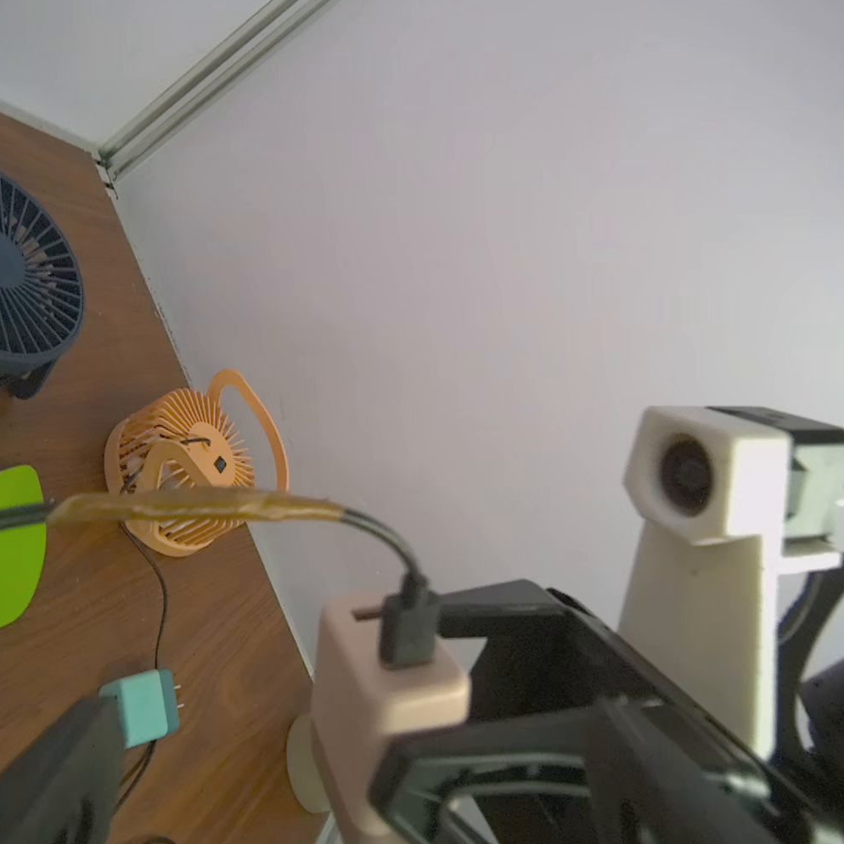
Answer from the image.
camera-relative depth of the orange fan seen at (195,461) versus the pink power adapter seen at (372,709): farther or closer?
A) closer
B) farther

B) farther

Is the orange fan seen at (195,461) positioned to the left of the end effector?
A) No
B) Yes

B) Yes

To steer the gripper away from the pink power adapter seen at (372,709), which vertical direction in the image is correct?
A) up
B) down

A) up

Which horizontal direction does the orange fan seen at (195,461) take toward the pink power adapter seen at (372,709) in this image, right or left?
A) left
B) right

B) right

